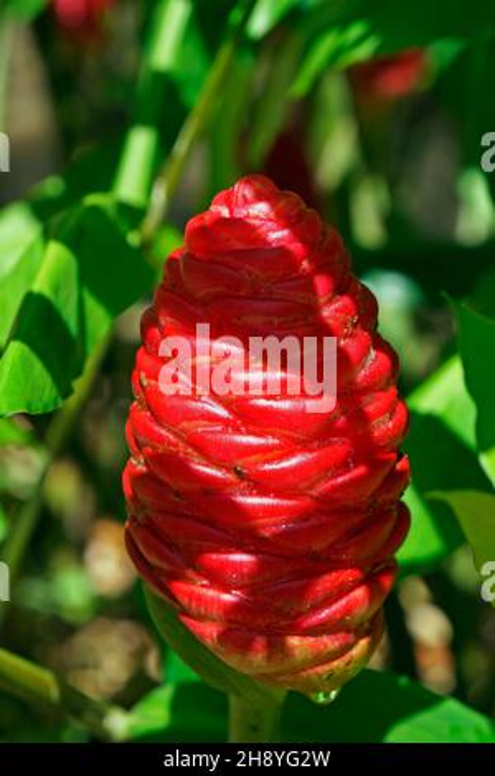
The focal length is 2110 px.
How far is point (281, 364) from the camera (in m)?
0.404
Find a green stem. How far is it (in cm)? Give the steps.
Pixel: (254, 720)
Edge pixels: (230, 720), (279, 720)
Span in the image = 279 − 230 = 49 px
Actual span ≈ 1.1 cm
Depth = focal length × actual span / span in the image = 2110 × 1.1 / 49 = 47.4 cm
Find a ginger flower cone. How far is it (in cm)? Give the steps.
Pixel: (268, 458)
Edge pixels: (253, 175), (287, 686)
Span in the image = √((287 − 253)² + (686 − 175)²) = 512 px
Actual span ≈ 10.0 cm
Depth = focal length × actual span / span in the image = 2110 × 10.0 / 512 = 41.2 cm
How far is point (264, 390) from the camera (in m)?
0.403
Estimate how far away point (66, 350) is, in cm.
47.0
